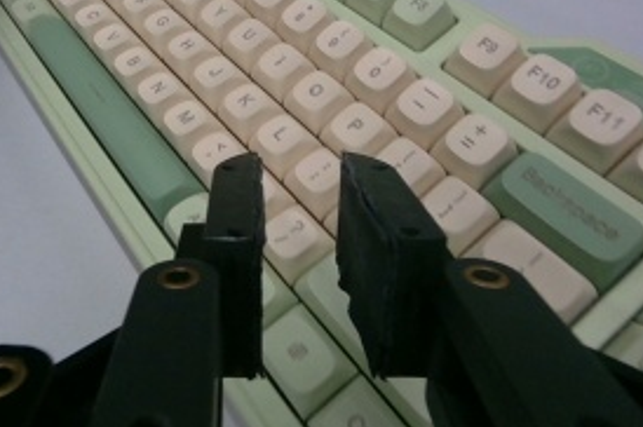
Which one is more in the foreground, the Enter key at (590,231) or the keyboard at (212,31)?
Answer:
I'd say the Enter key.
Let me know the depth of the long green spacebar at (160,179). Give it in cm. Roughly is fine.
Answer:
Looks like 16 cm.
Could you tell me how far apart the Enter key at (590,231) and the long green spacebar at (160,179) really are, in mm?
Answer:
My estimate is 119 mm.
